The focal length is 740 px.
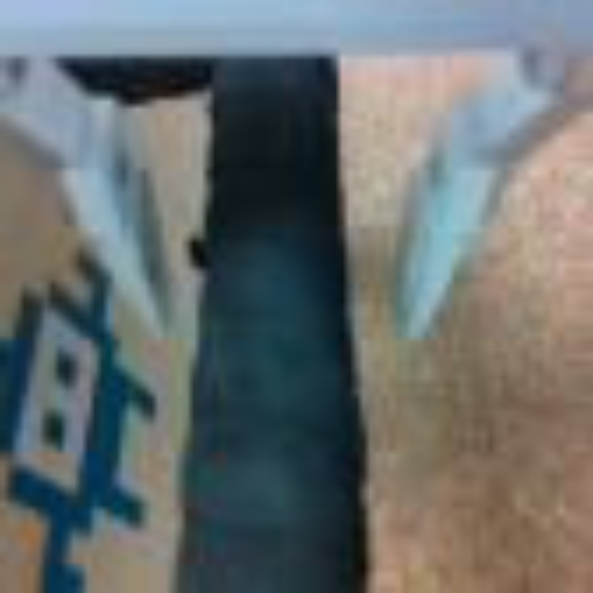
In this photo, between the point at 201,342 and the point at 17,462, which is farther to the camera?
the point at 17,462

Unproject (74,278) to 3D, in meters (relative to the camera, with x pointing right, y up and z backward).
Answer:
(-0.060, 0.005, -0.195)

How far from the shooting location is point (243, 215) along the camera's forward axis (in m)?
0.14

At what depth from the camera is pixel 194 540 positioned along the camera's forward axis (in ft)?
0.36

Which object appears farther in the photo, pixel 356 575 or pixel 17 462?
pixel 17 462

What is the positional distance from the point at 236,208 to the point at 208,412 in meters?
0.04

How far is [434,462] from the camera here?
0.865 ft

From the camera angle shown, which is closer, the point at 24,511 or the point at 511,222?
the point at 24,511

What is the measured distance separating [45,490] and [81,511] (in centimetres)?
1.4

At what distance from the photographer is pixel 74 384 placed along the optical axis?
188 mm

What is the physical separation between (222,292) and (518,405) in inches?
6.52

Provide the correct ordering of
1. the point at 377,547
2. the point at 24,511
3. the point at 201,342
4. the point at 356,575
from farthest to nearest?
1. the point at 377,547
2. the point at 24,511
3. the point at 201,342
4. the point at 356,575

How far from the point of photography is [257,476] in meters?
0.11

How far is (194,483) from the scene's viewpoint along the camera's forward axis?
11.6 centimetres

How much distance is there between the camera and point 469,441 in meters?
0.26

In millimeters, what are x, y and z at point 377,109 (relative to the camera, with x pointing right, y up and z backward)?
(35, 89, -351)

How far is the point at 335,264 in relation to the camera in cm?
13.7

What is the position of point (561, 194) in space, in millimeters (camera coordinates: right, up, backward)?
(104, 42, -303)

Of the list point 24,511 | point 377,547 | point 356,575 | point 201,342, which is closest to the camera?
point 356,575

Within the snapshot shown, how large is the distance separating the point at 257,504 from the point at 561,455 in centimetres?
17.2

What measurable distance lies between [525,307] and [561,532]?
8.3 centimetres

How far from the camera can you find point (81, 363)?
0.629ft

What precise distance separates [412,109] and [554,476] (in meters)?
0.18
